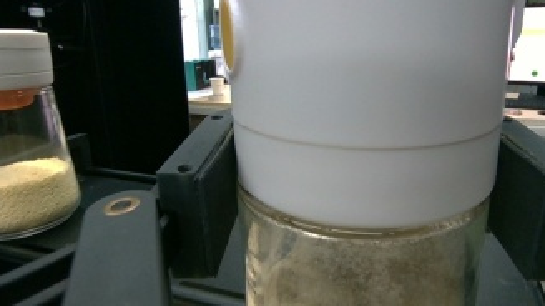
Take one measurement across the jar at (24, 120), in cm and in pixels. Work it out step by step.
Actual size ≈ 12.4 cm
Opposite edges: (24, 30), (24, 235)
Size in the image = 235 - 30 = 205 px
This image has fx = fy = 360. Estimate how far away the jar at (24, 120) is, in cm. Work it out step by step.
Distance = focal length * actual size / size in the image = 360 * 12.4 / 205 = 21.8 cm
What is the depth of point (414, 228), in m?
0.066
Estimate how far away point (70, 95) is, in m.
1.297
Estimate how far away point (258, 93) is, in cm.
6.5
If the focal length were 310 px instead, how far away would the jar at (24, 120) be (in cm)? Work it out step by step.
Distance = focal length * actual size / size in the image = 310 * 12.4 / 205 = 18.8 cm
